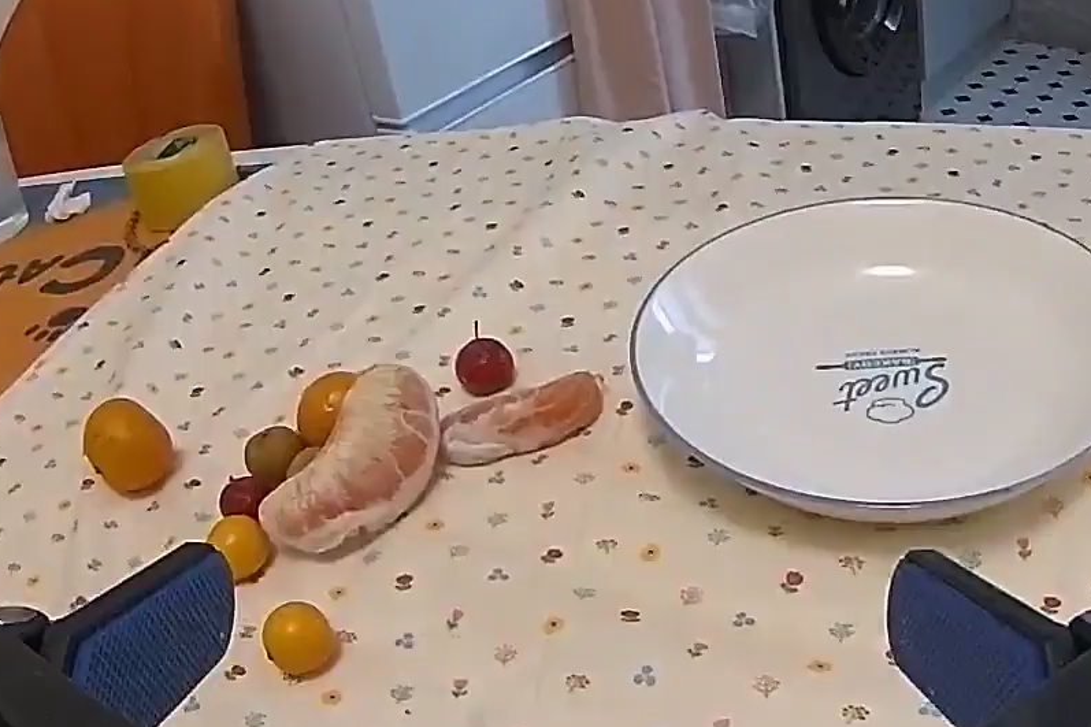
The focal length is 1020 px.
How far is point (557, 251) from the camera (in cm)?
55.9
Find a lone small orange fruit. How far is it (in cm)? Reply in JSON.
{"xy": [299, 635], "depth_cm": 32.9}
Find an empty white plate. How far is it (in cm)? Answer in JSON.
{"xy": [693, 325], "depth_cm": 43.3}
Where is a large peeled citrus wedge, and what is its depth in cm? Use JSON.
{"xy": [357, 462], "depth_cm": 39.0}
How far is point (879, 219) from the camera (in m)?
0.461
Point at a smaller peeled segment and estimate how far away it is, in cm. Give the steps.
Position in the image: (524, 416)
Edge pixels: (443, 444), (603, 398)
Apparent size = sqrt((603 - 443)^2 + (444 - 398)^2) = 166 px
Actual size: about 6.9 cm
Depth = focal length * actual size / apparent size = 1020 * 6.9 / 166 = 42.4 cm
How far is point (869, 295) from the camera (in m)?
0.450
